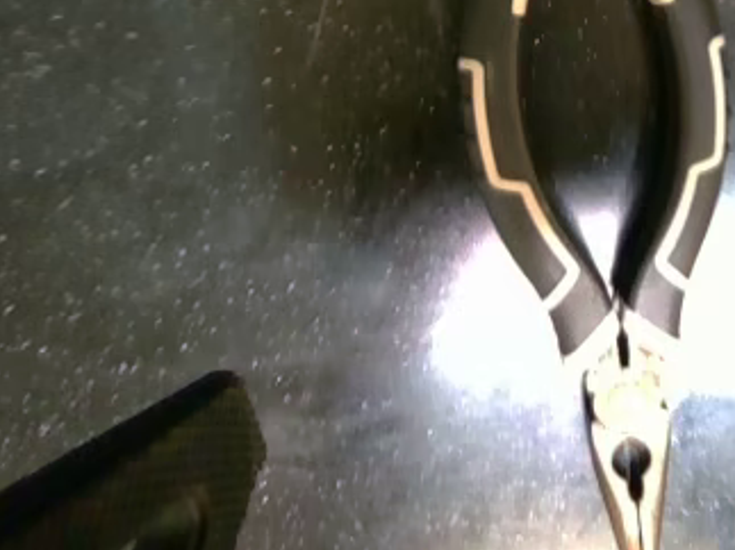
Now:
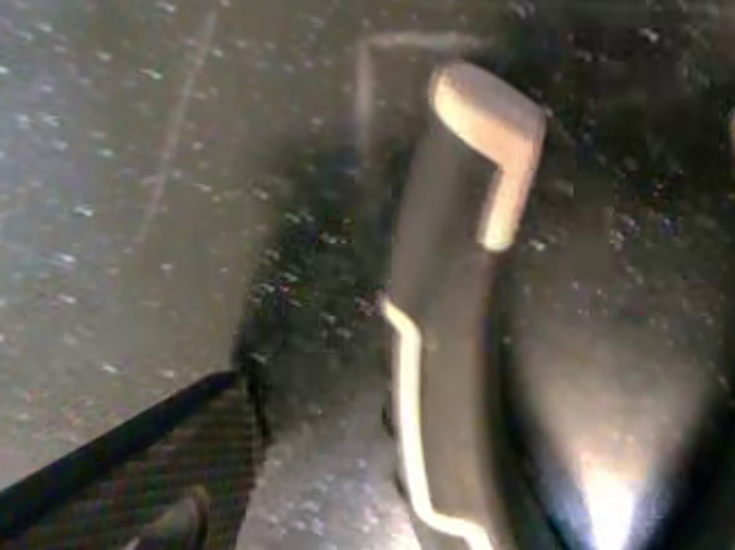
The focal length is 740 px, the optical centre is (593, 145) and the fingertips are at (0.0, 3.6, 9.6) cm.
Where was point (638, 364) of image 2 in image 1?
[603, 111]
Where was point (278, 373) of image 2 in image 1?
[394, 140]
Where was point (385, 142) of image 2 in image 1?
out of view
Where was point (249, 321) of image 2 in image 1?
[375, 108]
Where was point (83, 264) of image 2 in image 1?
[276, 83]
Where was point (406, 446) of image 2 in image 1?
[480, 141]
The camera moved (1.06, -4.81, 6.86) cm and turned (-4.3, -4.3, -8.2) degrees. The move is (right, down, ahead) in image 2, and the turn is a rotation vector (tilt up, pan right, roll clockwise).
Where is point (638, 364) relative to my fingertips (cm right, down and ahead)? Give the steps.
Match in image 1: (603, 111)
Lens distortion: small
Without the rotation = (603, 111) rotated by (4.3, 4.3, 8.2) degrees = (668, 61)
Shift in y = 61 - 364 = -303 px
Pixels from centre = 61 - 145 = -84 px
Depth = (focal length * move down - pixels from centre * move ahead) / shift = (740 * (-4.81) - (-84) * 6.86) / (-303) = (-3559.4 - (-576.24)) / (-303) = -2983.16 / (-303) = 9.8 cm
Right of the camera = (x - centre x) * depth / focal length = (638 - 593) * 9.8 / 740 = 0.6 cm
Down from the camera = (y - centre y) * depth / focal length = (364 - 145) * 9.8 / 740 = 2.9 cm
From the fingertips = (right, down, depth) - fingertips = (0.6, 2.9, 9.8) - (0.0, 3.6, 9.6) = (0.6, -0.7, 0.2) cm
Is that point where the fingertips would close? yes
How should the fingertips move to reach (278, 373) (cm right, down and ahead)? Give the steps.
Match in image 1: (394, 140)
Lens distortion: small
Without the rotation = (394, 140) rotated by (4.3, 4.3, 8.2) degrees = (458, 61)
Shift in y = 61 - 373 = -312 px
Pixels from centre = 61 - 145 = -84 px
Depth = (focal length * move down - pixels from centre * move ahead) / shift = (740 * (-4.81) - (-84) * 6.86) / (-312) = (-3559.4 - (-576.24)) / (-312) = -2983.16 / (-312) = 9.6 cm
Right of the camera = (x - centre x) * depth / focal length = (278 - 593) * 9.6 / 740 = -4.1 cm
Down from the camera = (y - centre y) * depth / focal length = (373 - 145) * 9.6 / 740 = 3.0 cm
From the fingertips = (right, down, depth) - fingertips = (-4.1, 3.0, 9.6) - (0.0, 3.6, 9.6) = (-4.1, -0.6, 0.0) cm
Is that point where the fingertips would close? maybe
